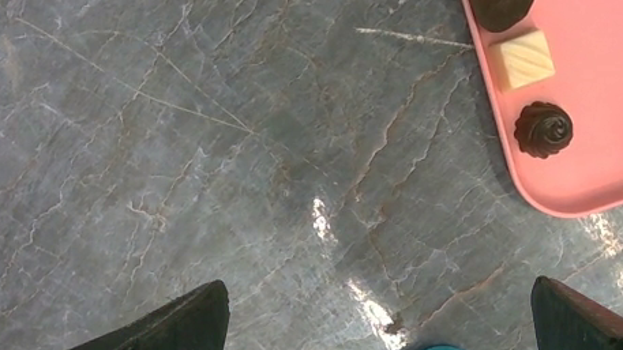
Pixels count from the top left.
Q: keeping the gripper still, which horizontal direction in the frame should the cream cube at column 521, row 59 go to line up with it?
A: left
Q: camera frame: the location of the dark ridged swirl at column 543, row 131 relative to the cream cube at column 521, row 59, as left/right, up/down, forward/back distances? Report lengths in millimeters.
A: right: 13 mm, then down: 34 mm, then forward: 7 mm
